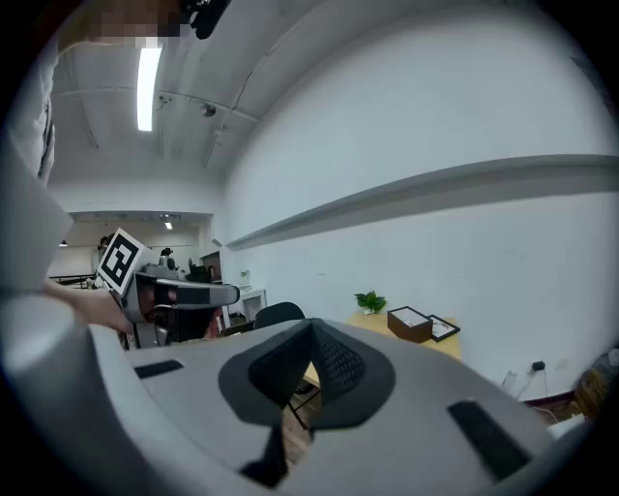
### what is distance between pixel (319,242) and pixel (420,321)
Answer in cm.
89.1

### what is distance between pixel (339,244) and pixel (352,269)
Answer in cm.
20.9

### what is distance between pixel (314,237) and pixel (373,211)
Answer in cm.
54.3

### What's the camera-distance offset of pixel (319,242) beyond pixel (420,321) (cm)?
66.0

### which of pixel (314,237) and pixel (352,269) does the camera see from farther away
pixel (314,237)

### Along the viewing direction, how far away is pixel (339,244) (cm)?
108.9

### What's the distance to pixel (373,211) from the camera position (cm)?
90.0

